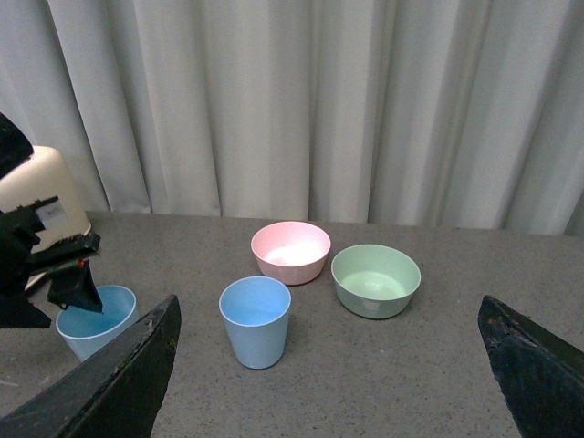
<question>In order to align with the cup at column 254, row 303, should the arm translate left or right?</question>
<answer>left</answer>
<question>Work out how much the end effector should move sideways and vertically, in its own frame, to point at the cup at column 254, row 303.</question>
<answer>left 54 mm, down 227 mm</answer>
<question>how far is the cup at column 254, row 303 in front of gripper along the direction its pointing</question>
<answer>249 mm</answer>
